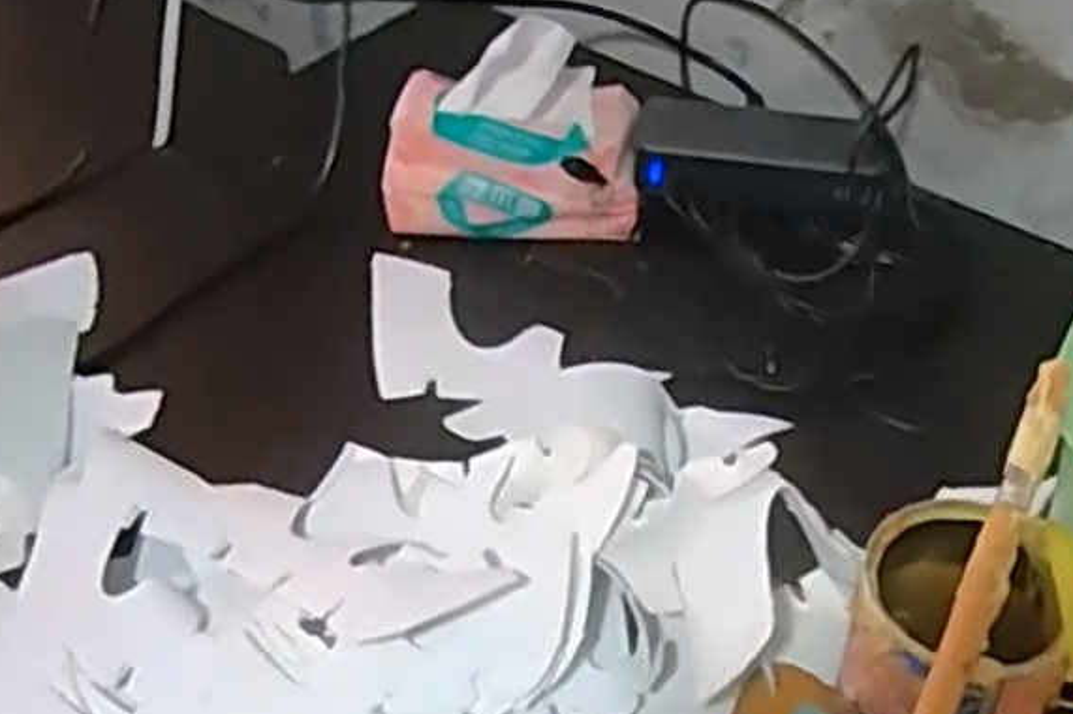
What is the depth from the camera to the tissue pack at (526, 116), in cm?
68.7
